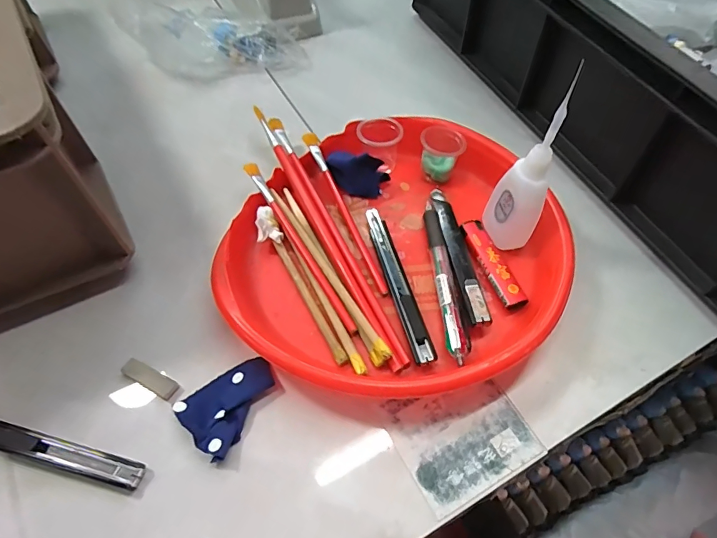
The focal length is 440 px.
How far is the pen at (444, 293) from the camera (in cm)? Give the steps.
Edges: (425, 208), (463, 364)
Physical size parallel to the image plane ≈ 11.6 cm
Size in the image = √((463 - 425)² + (364 - 208)²) = 161 px
Distance from the camera = focal length × physical size / size in the image = 440 × 11.6 / 161 = 31.7 cm
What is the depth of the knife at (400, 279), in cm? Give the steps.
Edges: (370, 208), (427, 363)
Physical size parallel to the image plane ≈ 12.1 cm
Size in the image = √((427 - 370)² + (363 - 208)²) = 165 px
Distance from the camera = focal length × physical size / size in the image = 440 × 12.1 / 165 = 32.3 cm
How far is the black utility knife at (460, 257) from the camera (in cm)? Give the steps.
Edges: (438, 190), (481, 324)
Physical size parallel to the image plane ≈ 10.7 cm
Size in the image = √((481 - 438)² + (324 - 190)²) = 141 px
Distance from the camera = focal length × physical size / size in the image = 440 × 10.7 / 141 = 33.4 cm
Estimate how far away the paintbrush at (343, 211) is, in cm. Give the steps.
Edges: (306, 132), (386, 293)
Physical size parallel to the image plane ≈ 14.3 cm
Size in the image = √((386 - 306)² + (293 - 132)²) = 180 px
Distance from the camera = focal length × physical size / size in the image = 440 × 14.3 / 180 = 35.0 cm
